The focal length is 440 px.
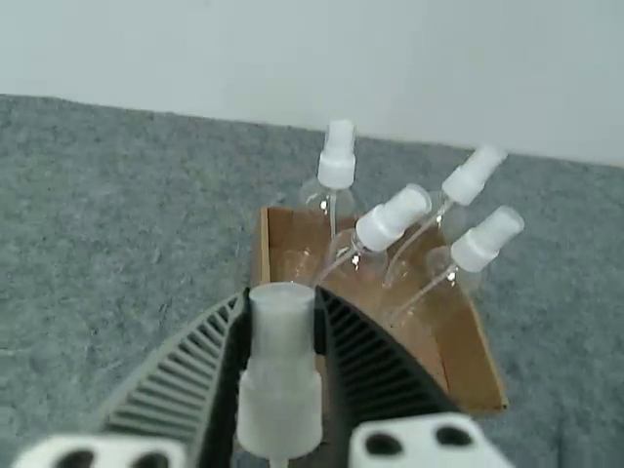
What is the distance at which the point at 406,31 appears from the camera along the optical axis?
43.3 centimetres

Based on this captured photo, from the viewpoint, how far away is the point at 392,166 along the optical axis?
1.638 ft

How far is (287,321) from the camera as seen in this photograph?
0.407 ft

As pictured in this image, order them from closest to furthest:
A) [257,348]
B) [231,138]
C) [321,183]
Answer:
[257,348], [321,183], [231,138]

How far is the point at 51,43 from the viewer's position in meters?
0.39

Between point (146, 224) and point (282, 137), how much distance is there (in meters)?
0.19

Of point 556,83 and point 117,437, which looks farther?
point 556,83

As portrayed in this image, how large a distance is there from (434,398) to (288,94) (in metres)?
0.42

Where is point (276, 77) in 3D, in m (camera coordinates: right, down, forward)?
(-0.036, -0.159, 0.449)

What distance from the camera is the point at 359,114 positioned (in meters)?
0.50

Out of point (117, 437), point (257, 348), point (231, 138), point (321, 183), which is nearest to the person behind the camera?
point (117, 437)

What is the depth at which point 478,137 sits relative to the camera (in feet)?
1.82

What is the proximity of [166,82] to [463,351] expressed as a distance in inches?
14.27

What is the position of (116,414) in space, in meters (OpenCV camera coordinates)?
(-0.036, 0.033, 0.081)

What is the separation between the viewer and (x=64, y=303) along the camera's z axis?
297mm

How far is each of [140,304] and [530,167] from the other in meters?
0.50

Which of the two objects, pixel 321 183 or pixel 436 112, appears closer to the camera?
pixel 321 183

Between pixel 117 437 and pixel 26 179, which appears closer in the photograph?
pixel 117 437

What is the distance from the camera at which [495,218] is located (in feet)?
0.84

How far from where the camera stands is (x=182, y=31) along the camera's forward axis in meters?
0.40

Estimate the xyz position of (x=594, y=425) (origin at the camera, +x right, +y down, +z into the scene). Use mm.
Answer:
(219, 149, 340)

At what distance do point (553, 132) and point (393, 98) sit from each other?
23.5cm

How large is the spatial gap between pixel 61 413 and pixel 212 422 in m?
0.23
